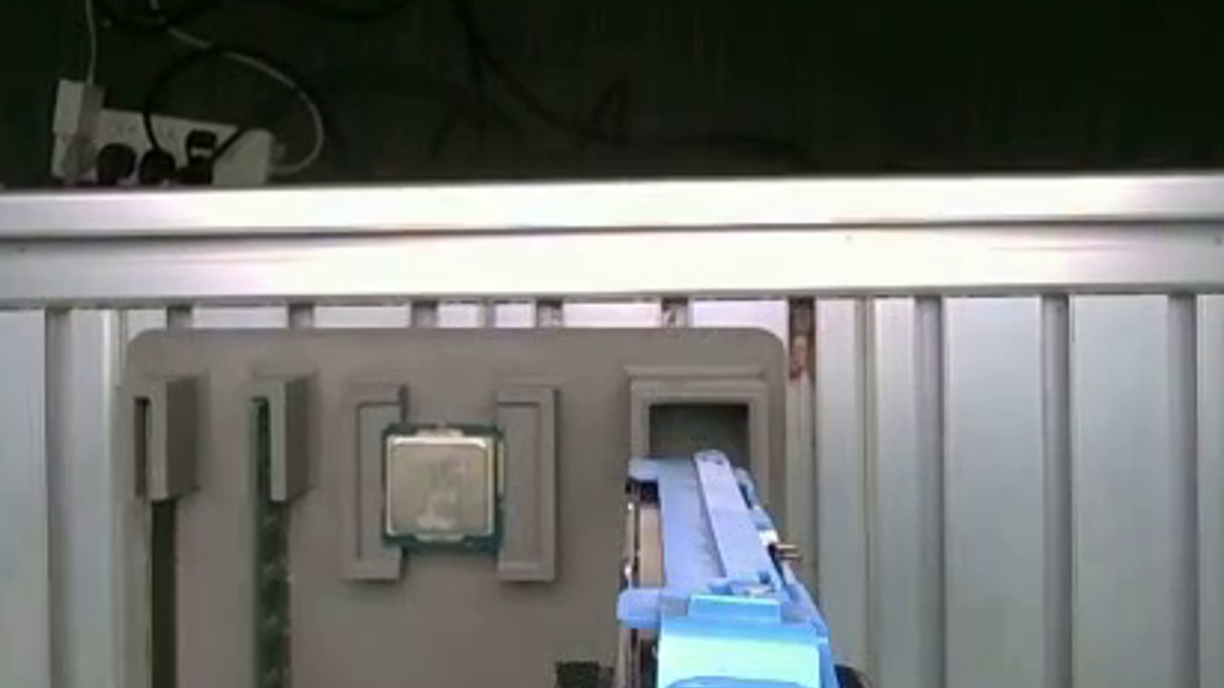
If a wiper moved leftward across the whole photo, which would it pass later, the square chip located at (439, 486) or the power strip? the power strip
To crop this photo so the power strip is cut out but the square chip located at (439, 486) stays in, which side should be trimmed: right or left? left
Assuming they are the same real size, which would fill less of this camera's frame, the square chip located at (439, 486) or the power strip? the power strip
Were both items moved onto the same ray from the camera without changing their distances, which would be the occluded one, the power strip or the square chip located at (439, 486)? the power strip
